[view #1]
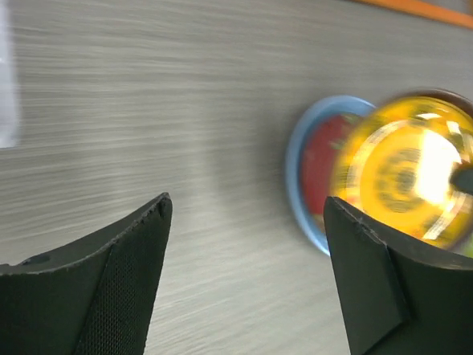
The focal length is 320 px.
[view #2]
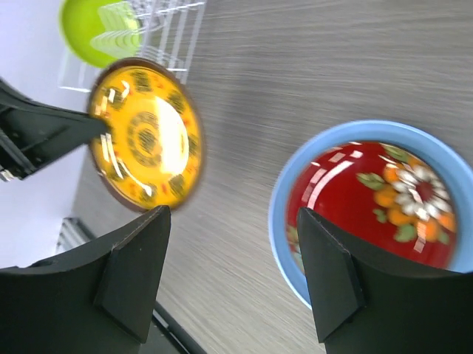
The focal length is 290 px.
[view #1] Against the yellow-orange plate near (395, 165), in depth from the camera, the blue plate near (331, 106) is farther.
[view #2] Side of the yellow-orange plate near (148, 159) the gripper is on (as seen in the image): right
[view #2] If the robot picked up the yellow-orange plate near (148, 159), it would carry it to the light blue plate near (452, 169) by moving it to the right in the frame.
